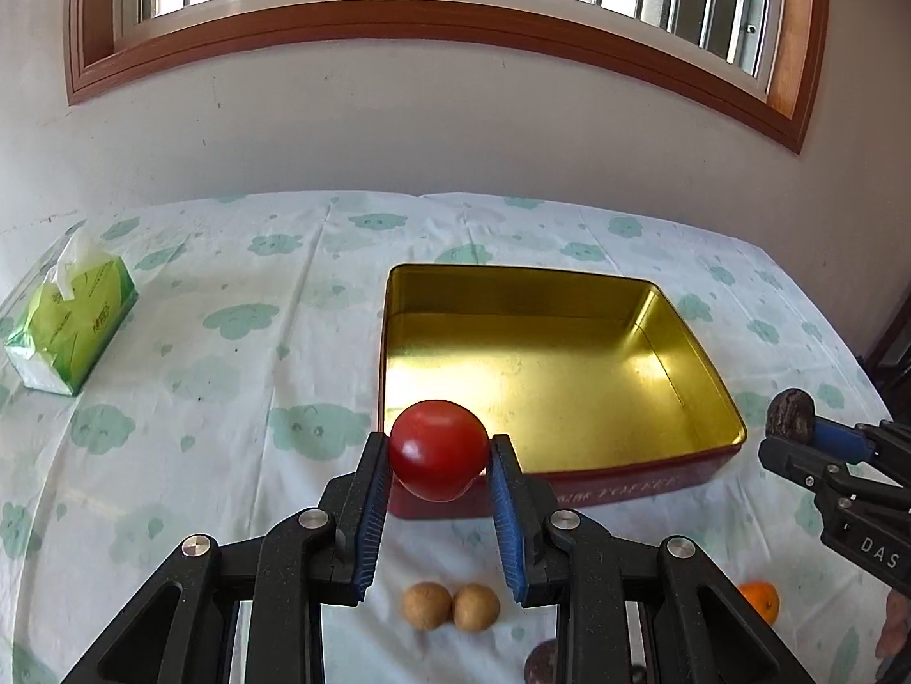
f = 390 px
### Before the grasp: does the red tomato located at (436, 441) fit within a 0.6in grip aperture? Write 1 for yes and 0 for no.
0

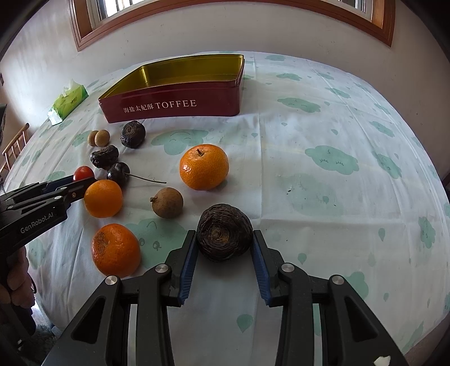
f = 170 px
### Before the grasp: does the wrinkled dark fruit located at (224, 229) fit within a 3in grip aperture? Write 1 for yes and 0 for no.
1

